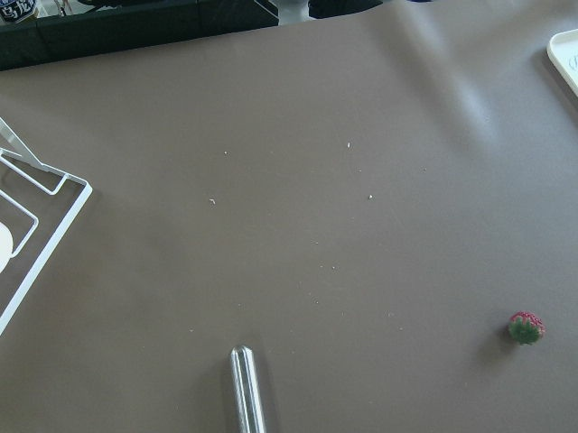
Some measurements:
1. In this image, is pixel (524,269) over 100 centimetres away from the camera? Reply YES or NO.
NO
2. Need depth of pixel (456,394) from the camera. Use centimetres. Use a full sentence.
The estimated depth of pixel (456,394) from the camera is 40.5 centimetres.
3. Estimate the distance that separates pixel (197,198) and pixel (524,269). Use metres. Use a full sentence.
The distance separating pixel (197,198) and pixel (524,269) is roughly 0.369 metres.
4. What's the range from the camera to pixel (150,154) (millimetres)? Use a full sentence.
Pixel (150,154) appears at a camera distance of 475 millimetres.
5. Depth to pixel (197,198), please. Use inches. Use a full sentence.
In this image, the depth of pixel (197,198) is roughly 18.1 inches.
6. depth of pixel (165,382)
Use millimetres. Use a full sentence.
Seen from the camera, pixel (165,382) lies at a depth of 385 millimetres.
